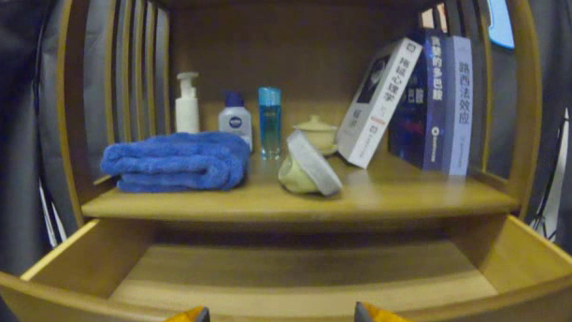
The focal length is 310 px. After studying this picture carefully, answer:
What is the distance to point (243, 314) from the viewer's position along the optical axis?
0.274 m

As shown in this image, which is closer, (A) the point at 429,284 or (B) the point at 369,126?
(A) the point at 429,284

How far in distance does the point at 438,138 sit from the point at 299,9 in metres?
0.423

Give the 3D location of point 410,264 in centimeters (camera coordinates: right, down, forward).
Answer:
(16.7, 15.4, 36.2)

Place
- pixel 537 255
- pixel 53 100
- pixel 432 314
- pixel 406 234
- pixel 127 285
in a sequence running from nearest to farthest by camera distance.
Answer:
pixel 432 314 < pixel 537 255 < pixel 127 285 < pixel 406 234 < pixel 53 100

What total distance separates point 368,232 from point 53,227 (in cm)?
79.8

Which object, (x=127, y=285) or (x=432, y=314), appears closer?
(x=432, y=314)

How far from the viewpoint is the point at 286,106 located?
64.8 centimetres

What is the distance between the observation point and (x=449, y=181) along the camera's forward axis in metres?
0.393

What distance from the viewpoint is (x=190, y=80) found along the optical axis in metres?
0.554

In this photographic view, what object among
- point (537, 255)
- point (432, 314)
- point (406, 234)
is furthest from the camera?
point (406, 234)

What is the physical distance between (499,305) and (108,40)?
0.526 meters

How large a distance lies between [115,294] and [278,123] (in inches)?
16.69

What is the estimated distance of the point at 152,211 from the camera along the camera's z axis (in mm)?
296

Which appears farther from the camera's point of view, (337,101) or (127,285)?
(337,101)

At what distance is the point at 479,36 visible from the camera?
1.212 ft

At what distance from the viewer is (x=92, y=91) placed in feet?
2.060

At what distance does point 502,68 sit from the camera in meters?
0.681

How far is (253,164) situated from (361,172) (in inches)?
7.29

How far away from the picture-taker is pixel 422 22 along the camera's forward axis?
568 mm

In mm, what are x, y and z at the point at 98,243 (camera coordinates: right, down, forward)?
(-213, 101, 288)

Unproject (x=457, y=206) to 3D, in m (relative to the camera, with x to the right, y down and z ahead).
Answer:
(0.187, 0.052, 0.294)

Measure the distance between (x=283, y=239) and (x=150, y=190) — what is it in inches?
8.09
